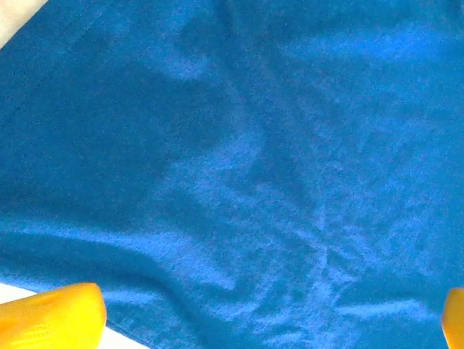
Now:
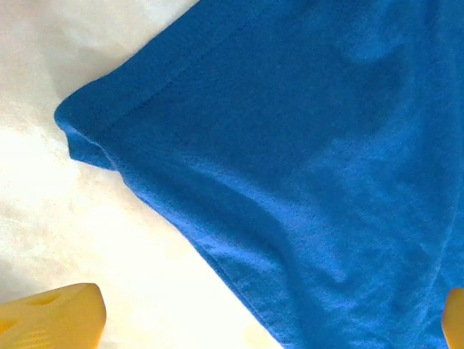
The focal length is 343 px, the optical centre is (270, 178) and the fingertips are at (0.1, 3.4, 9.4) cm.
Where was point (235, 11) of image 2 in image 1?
[23, 74]
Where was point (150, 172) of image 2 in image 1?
out of view
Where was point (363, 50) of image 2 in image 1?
[172, 76]
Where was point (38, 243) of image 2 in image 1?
out of view
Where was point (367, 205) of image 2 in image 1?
[232, 213]
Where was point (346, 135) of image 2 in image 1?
[183, 156]
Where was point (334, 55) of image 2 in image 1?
[144, 88]
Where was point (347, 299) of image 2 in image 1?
[245, 304]
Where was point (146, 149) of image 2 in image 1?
out of view
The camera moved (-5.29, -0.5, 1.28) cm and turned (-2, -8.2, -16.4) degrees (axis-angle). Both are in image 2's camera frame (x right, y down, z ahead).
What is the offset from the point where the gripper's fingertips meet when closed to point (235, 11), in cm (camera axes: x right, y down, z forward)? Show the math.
Match in image 1: (23, 74)
Lens distortion: small
With the camera's turn undone = (23, 74) rotated by (2, 8.2, 16.4) degrees = (125, 15)
Shift in x = 125 - 235 = -110 px
Pixels from centre = 125 - 270 = -145 px
Depth = (focal length × move right - pixels from centre × move ahead) / shift = (343 × (-5.29) - (-145) × 1.28) / (-110) = (-1814.47 - (-185.6)) / (-110) = -1628.87 / (-110) = 14.8 cm
Right of the camera = (x - centre x) × depth / focal length = (235 - 270) × 14.8 / 343 = -1.5 cm
Down from the camera = (y - centre y) × depth / focal length = (11 - 178) × 14.8 / 343 = -7.2 cm
From the fingertips = (right, down, depth) - fingertips = (-1.5, -7.2, 14.8) - (0.1, 3.4, 9.4) = (-1.6, -10.6, 5.4) cm
Would closing now pinch that exact spot? no
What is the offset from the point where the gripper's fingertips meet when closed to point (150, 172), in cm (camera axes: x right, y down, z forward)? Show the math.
Match in image 1: out of view, so can't triangulate
Estimated depth ≈ 14.1 cm
Right of the camera = (x - centre x) × depth / focal length = (150 - 270) × 14.1 / 343 = -4.9 cm
Down from the camera = (y - centre y) × depth / focal length = (172 - 178) × 14.1 / 343 = -0.2 cm
From the fingertips = (right, down, depth) - fingertips = (-4.9, -0.2, 14.1) - (0.1, 3.4, 9.4) = (-5.0, -3.6, 4.7) cm
Would closing now pinch that exact spot? no
